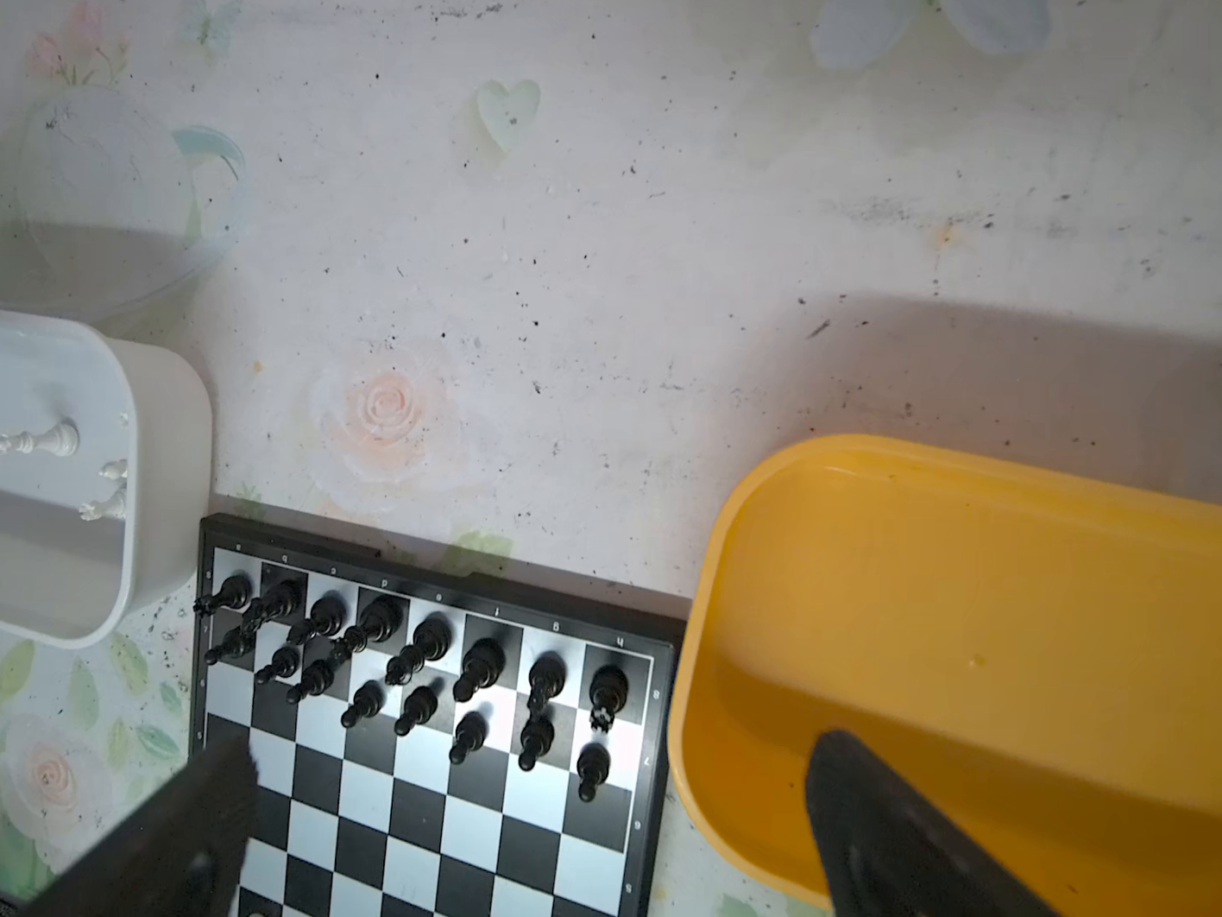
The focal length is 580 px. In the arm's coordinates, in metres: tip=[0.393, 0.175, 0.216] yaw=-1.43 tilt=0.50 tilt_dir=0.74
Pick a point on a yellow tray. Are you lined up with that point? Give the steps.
Yellow tray: pixel (1097, 655)
Going straight down, the gripper lands at: (646, 514)
Gap right in the picture ≈ 0.184 m
Gap up in the picture ≈ -0.044 m
Picture right, in the arm's axes = (cos(yaw), sin(yaw)) = (cos(-1.43), sin(-1.43)) = (0.140, -0.990)
Picture up, in the arm's axes = (-sin(yaw), cos(yaw)) = (0.990, 0.140)
Move = gap right * picture right + gap up * picture up = 0.184 * (0.140, -0.990) + (-0.044) * (0.990, 0.140) = (-0.018, -0.188) m
Goal = tip + move = (0.393, 0.175) + (-0.018, -0.188) = (0.375, -0.013) m
Distance to move = sqrt((-0.018)^2 + (-0.188)^2) = 0.189 m
Lined up (within 0.02 m)? 0.189 >= 0.02, so no
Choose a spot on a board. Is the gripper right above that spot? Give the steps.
Board: pixel (395, 831)
Going straight down, the gripper lands at: (646, 514)
Gap right in the picture ≈ -0.133 m
Gap up in the picture ≈ -0.169 m
Picture right, in the arm's axes = (cos(yaw), sin(yaw)) = (cos(-1.43), sin(-1.43)) = (0.140, -0.990)
Picture up, in the arm's axes = (-sin(yaw), cos(yaw)) = (0.990, 0.140)
Move = gap right * picture right + gap up * picture up = -0.133 * (0.140, -0.990) + (-0.169) * (0.990, 0.140) = (-0.186, 0.108) m
Goal = tip + move = (0.393, 0.175) + (-0.186, 0.108) = (0.207, 0.283) m
Distance to move = sqrt((-0.186)^2 + 0.108^2) = 0.215 m
Lined up (within 0.02 m)? 0.215 >= 0.02, so no
